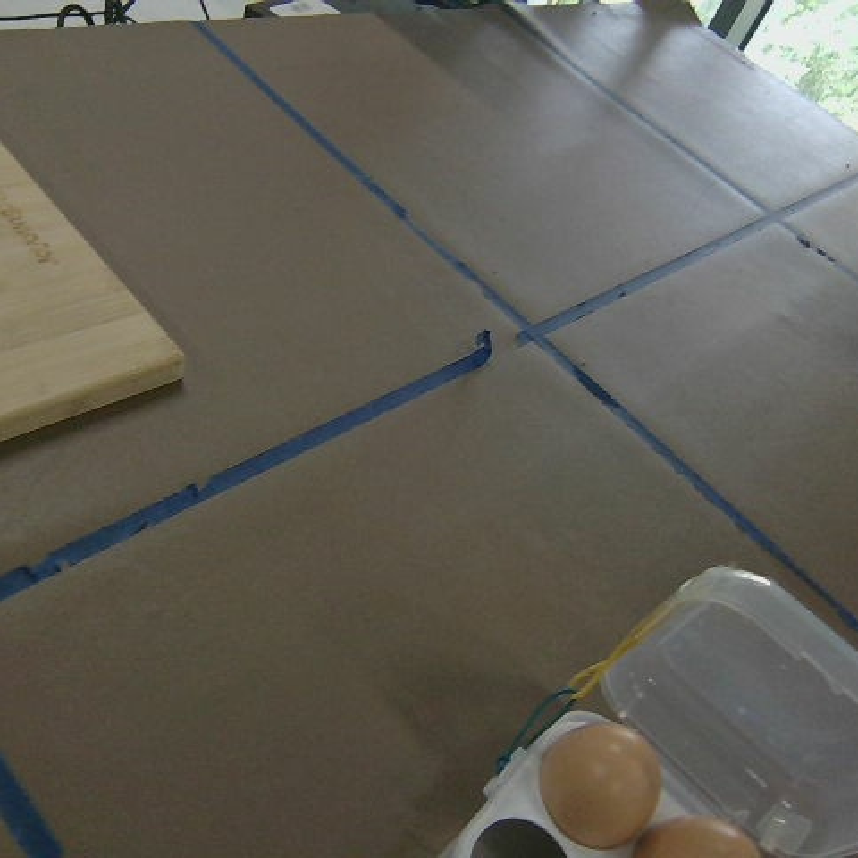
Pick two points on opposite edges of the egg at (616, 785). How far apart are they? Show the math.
Actual span ≈ 4.3 cm
Edges: (540, 785), (660, 785)
Span in the image = 660 − 540 = 120 px
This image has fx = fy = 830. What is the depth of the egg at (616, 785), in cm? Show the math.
Distance = focal length × actual span / span in the image = 830 × 4.3 / 120 = 29.7 cm
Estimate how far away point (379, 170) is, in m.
0.63
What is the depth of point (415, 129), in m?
0.69
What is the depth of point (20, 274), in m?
0.41
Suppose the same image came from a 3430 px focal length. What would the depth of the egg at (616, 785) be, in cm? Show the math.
Distance = focal length × actual span / span in the image = 3430 × 4.3 / 120 = 122.9 cm
